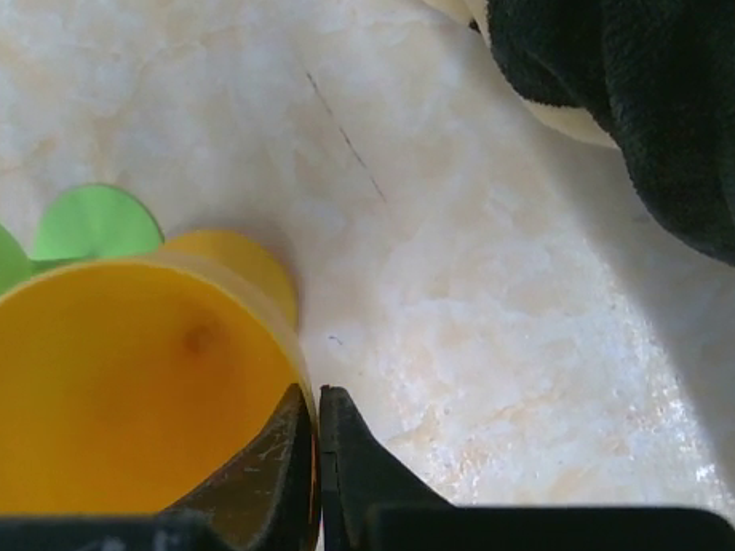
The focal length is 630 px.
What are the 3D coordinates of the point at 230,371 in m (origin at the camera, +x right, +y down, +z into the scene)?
(-0.042, 0.030, 0.191)

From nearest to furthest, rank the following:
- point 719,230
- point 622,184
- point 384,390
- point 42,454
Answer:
point 42,454
point 719,230
point 622,184
point 384,390

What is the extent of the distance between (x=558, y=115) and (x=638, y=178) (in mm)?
46

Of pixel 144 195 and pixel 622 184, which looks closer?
pixel 622 184

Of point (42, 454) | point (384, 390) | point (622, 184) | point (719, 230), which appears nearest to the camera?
point (42, 454)

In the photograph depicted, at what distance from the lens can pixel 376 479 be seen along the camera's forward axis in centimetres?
8.7

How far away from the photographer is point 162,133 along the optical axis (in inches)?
11.42

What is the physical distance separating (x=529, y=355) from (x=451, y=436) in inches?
1.99

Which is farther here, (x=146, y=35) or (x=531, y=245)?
(x=146, y=35)

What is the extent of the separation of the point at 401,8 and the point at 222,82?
3.32 inches

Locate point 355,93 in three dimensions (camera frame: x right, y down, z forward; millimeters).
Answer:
(-5, -78, 273)

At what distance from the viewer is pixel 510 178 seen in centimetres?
26.5

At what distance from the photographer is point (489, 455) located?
278 mm

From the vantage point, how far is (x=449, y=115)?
0.267 meters

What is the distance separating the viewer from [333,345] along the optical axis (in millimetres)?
286

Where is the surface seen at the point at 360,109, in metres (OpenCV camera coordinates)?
(-0.003, -0.071, 0.274)

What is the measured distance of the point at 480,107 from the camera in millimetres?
265

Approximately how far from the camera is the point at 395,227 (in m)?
0.276

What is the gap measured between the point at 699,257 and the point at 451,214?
100 mm

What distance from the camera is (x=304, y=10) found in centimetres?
27.4

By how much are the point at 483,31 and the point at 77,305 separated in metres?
0.152

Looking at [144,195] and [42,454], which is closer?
[42,454]

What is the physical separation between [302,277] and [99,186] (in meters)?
0.109
